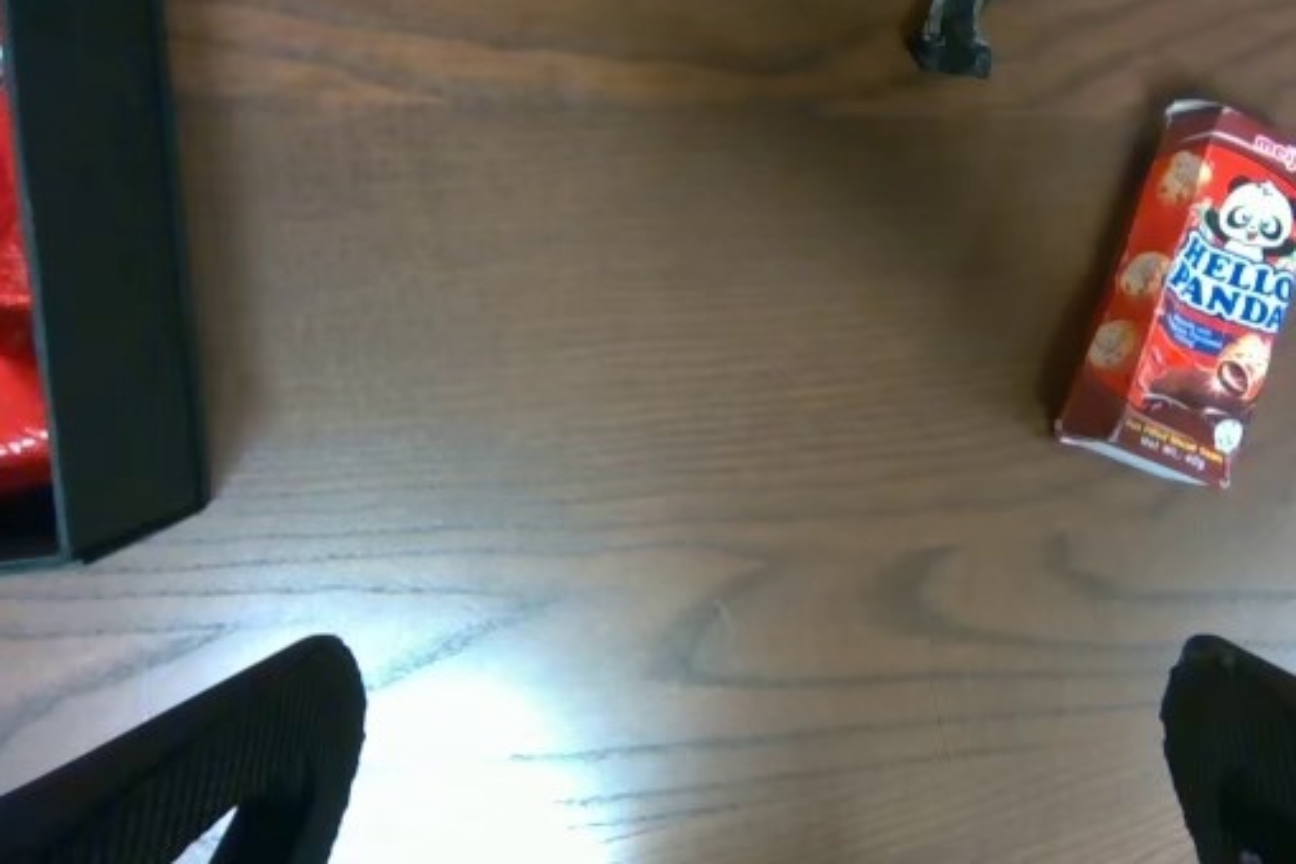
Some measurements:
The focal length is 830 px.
Need depth of the Hello Panda box at pixel (1210, 265) from the camera. -> approx. 32.6 centimeters
Could you tell me the width of the Hello Panda box at pixel (1210, 265)? -> approx. 6.6 centimeters
Estimate the physical length of the Hello Panda box at pixel (1210, 265) from the picture. -> approx. 14.4 centimeters
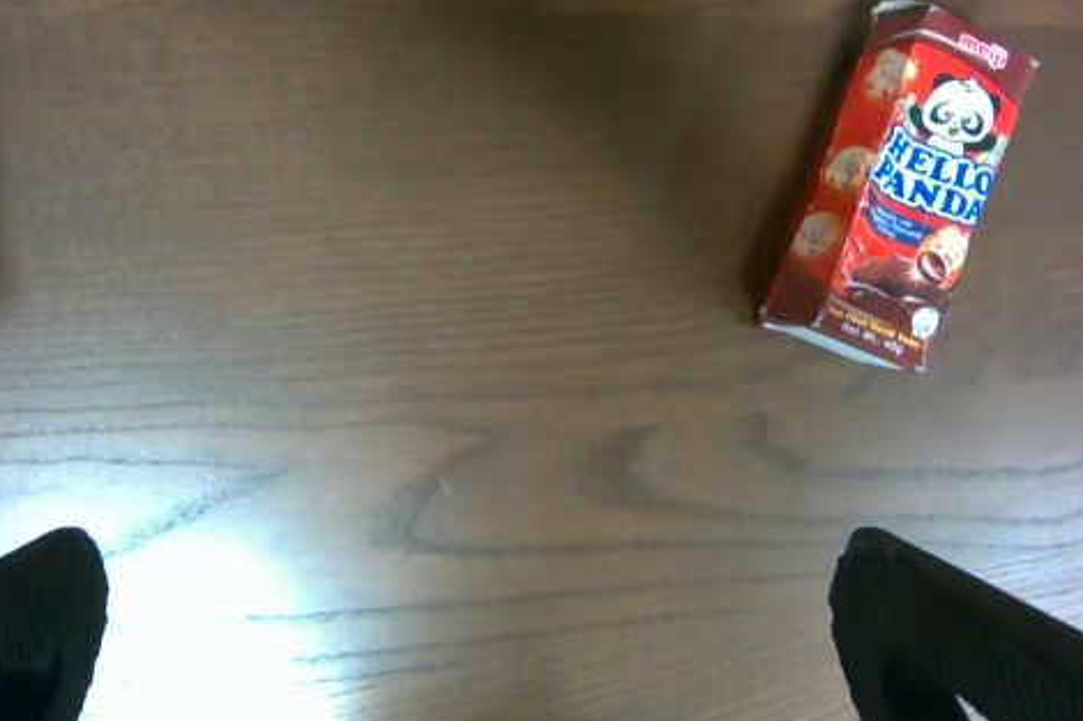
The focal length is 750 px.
Need depth of the red snack bag at pixel (929, 109) from the camera. -> approx. 30.7 centimeters
Could you tell me the width of the red snack bag at pixel (929, 109)? -> approx. 6.5 centimeters
Estimate the physical length of the red snack bag at pixel (929, 109) from the picture. -> approx. 14.4 centimeters
